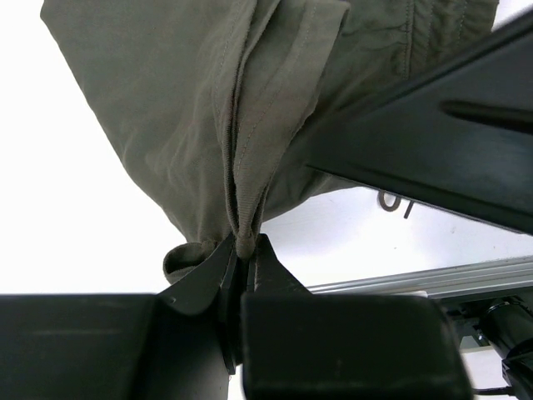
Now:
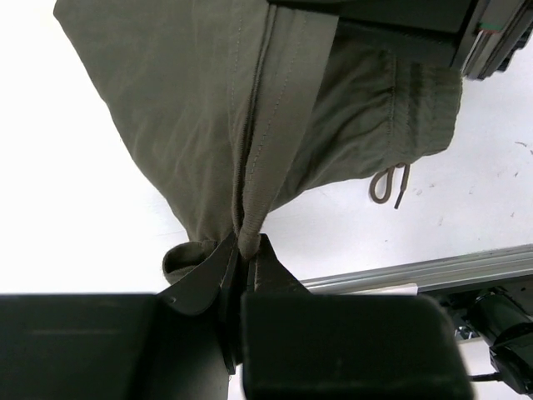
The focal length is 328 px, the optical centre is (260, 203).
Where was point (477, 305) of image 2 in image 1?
[490, 315]
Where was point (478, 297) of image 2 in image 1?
[491, 307]
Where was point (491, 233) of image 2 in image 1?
[508, 241]
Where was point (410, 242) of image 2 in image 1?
[420, 249]
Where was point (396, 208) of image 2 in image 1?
[405, 217]
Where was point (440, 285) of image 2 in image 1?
[452, 292]
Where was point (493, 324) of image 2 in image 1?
[506, 335]
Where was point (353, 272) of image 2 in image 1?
[360, 278]
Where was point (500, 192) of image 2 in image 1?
hidden
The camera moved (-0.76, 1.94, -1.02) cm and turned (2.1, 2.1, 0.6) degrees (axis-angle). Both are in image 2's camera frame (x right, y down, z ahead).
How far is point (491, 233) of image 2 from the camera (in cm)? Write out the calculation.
In image 1: (508, 241)
Lens distortion: small
With the camera's turn undone = (508, 241) rotated by (-2.1, -2.1, -0.6) degrees = (491, 250)
Disparity in y = 250 - 233 = 17 px
Pixels from centre = 250 - 203 = 47 px
Depth = (focal length * move down - pixels from centre * move ahead) / disparity = (328 * 1.94 - 47 * (-1.02)) / 17 = (636.32 - (-47.94)) / 17 = 684.26 / 17 = 40.3 cm
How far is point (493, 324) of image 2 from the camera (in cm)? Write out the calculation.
In image 1: (506, 335)
Lens distortion: small
With the camera's turn undone = (506, 335) rotated by (-2.1, -2.1, -0.6) degrees = (493, 343)
Disparity in y = 343 - 324 = 19 px
Pixels from centre = 343 - 203 = 140 px
Depth = (focal length * move down - pixels from centre * move ahead) / disparity = (328 * 1.94 - 140 * (-1.02)) / 19 = (636.32 - (-142.8)) / 19 = 779.12 / 19 = 41.0 cm
